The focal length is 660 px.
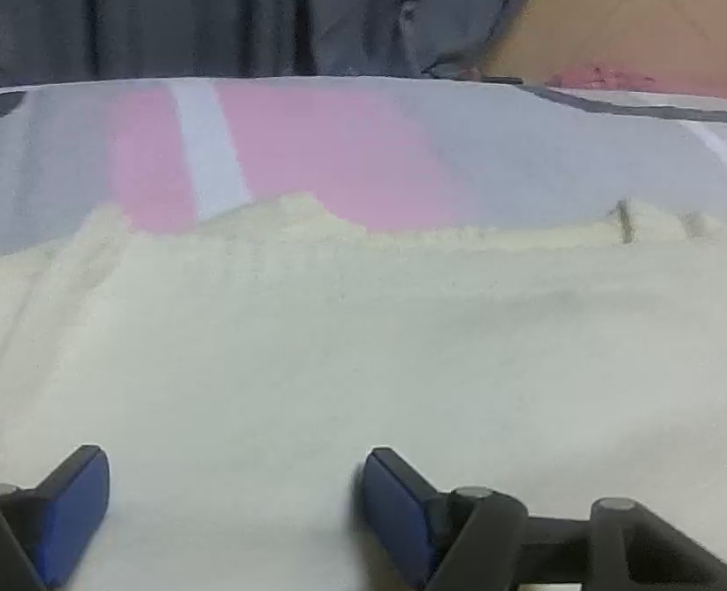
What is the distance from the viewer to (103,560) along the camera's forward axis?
0.138 metres

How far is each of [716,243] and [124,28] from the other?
1.058 metres

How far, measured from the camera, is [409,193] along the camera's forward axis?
0.291 meters

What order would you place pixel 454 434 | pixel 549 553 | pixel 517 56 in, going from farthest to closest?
pixel 517 56 > pixel 454 434 > pixel 549 553

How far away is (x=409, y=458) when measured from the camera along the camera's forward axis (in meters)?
0.176

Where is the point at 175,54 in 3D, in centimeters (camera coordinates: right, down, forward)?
(-33.3, -44.9, 112.3)

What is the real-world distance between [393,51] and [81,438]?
1091 millimetres

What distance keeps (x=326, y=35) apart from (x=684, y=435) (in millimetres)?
1067

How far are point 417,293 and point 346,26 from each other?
39.70 inches

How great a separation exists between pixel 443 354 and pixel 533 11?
1238 mm

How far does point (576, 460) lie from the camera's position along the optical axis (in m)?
0.182

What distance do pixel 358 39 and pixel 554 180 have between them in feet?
3.006

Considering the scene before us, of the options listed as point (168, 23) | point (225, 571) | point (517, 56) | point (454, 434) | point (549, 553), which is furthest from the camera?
point (517, 56)

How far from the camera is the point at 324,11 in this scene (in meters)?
1.095

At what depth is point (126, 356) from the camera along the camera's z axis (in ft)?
0.616

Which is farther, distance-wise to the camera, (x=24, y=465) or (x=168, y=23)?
(x=168, y=23)

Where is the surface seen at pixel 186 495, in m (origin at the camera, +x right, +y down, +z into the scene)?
(-0.044, 0.051, 0.157)

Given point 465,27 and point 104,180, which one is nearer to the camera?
point 104,180

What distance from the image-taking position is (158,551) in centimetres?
14.3

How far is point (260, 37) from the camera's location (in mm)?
1138

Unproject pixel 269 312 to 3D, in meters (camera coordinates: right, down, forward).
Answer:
(-0.030, 0.006, 0.211)

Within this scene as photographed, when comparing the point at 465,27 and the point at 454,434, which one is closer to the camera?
the point at 454,434

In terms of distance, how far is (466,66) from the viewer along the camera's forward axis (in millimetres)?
1174
